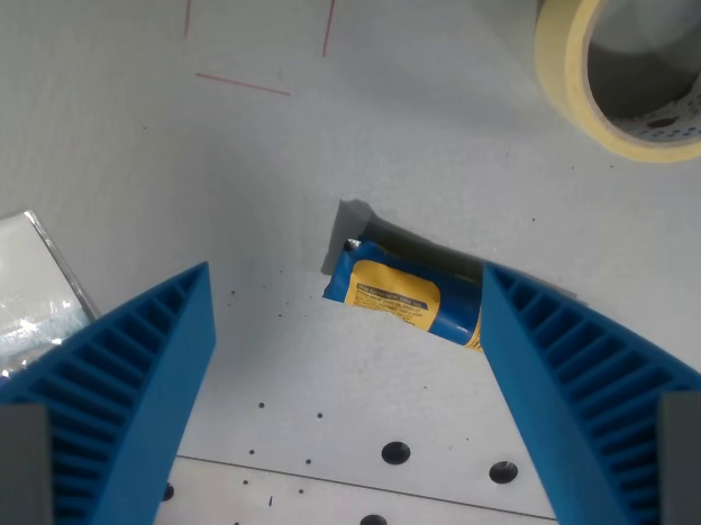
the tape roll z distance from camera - 33.7 centimeters
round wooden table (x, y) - not visible
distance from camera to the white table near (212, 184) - 35.5 centimeters
